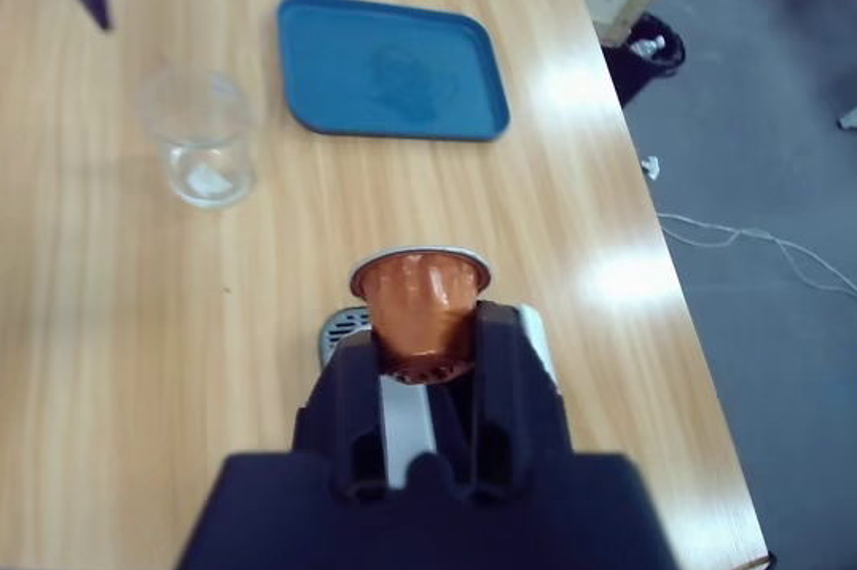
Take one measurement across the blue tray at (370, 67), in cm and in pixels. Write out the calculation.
True size ≈ 23.3 cm
Edge pixels: (283, 61), (498, 72)
Size in the image = √((498 − 283)² + (72 − 61)²) = 215 px
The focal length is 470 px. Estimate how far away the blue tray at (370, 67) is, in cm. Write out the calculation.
Distance from the camera = focal length × true size ÷ size in the image = 470 × 23.3 ÷ 215 = 50.9 cm
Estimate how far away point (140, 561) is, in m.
0.317
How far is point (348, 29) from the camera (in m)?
0.499
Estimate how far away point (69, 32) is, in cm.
41.3
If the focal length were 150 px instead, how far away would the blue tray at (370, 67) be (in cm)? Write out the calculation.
Distance from the camera = focal length × true size ÷ size in the image = 150 × 23.3 ÷ 215 = 16.3 cm
